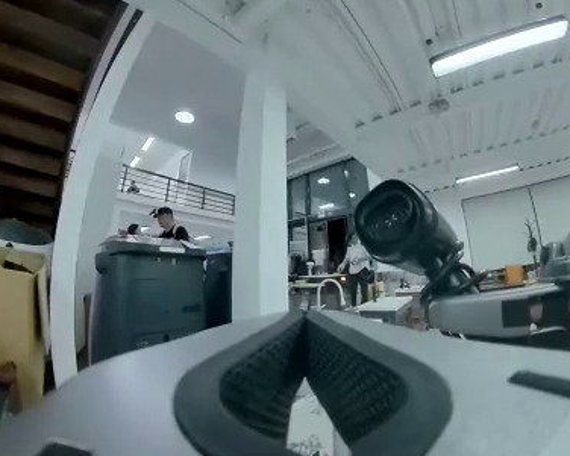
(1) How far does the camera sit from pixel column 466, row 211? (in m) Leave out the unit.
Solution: 4.73
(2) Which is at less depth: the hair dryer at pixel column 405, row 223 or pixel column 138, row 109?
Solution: hair dryer at pixel column 405, row 223
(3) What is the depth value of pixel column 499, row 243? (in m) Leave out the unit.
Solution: 4.14
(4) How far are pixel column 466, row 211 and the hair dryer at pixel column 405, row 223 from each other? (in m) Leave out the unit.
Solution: 6.36
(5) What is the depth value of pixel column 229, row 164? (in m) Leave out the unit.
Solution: 7.88
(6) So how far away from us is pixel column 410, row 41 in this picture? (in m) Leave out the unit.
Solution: 1.34
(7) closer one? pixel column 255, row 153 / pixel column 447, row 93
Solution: pixel column 255, row 153
